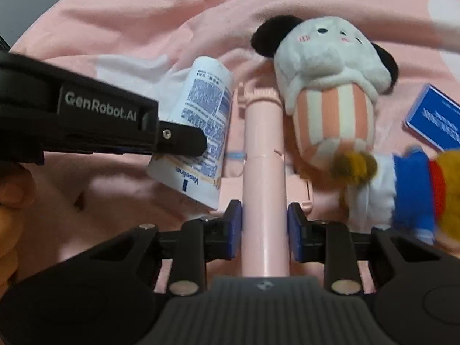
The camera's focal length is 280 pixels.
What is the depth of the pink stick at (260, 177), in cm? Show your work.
Actual size ≈ 2.4 cm
Edge pixels: (242, 178), (285, 177)
Size in pixels = √((285 − 242)² + (178 − 177)²) = 43 px
Distance from the camera = focal length × actual size / size in pixels = 280 × 2.4 / 43 = 15.6 cm
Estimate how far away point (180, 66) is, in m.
0.258
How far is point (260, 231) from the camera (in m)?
0.130
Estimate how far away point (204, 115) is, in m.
0.198
